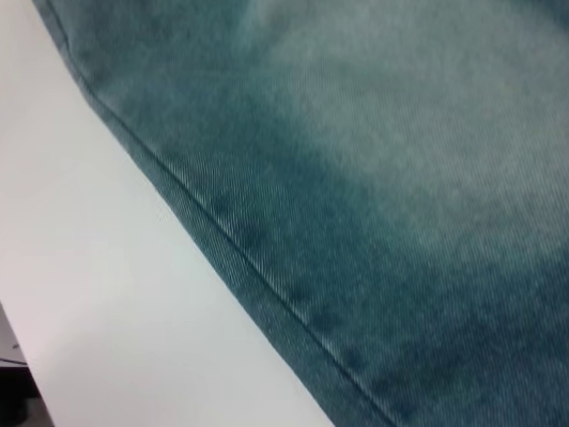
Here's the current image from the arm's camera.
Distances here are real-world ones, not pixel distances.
Operator: What's the length of the vector from pixel [94, 26] to pixel [537, 36]? Tell me briefly.
Robot: Approximately 20.4 centimetres.
Operator: Depth check: is pixel [94, 26] in front of pixel [434, 3] from the camera's point of view?
Robot: No
Operator: Calculate the distance from pixel [434, 3] to pixel [388, 110]. Answer in a sentence.
Robot: It's about 4.4 centimetres.
